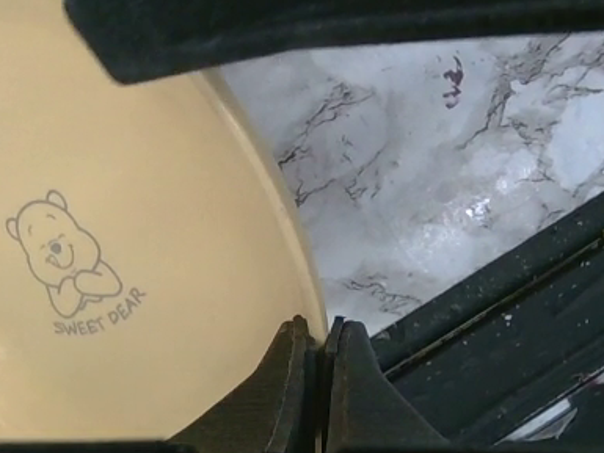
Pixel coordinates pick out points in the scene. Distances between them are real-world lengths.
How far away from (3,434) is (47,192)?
86mm

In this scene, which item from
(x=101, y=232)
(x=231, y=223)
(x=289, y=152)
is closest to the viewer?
(x=231, y=223)

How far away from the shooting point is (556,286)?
324mm

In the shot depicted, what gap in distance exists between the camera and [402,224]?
0.313 metres

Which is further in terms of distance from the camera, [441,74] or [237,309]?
[441,74]

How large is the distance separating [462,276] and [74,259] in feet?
0.660

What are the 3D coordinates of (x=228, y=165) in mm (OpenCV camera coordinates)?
(-18, -15, 152)

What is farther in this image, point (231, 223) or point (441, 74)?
point (441, 74)

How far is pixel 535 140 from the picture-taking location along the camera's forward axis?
0.316 meters

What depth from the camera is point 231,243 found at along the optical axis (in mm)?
159

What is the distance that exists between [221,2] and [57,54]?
10.2cm

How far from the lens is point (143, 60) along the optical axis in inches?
3.11

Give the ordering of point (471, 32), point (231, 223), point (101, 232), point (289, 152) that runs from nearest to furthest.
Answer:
point (471, 32), point (231, 223), point (101, 232), point (289, 152)

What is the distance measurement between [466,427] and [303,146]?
6.85 inches

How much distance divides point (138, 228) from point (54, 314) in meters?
0.048

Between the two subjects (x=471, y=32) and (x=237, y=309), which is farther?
(x=237, y=309)

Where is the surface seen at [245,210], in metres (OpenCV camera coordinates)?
(-0.014, -0.004, 0.154)

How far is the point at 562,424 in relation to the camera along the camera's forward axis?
324 millimetres

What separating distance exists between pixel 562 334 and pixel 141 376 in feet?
0.779

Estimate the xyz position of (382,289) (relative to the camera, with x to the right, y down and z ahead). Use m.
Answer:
(0.042, 0.032, 0.315)

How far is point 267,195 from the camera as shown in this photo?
0.141 meters

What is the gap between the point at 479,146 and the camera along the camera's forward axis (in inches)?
12.34

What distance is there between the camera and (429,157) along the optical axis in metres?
0.312
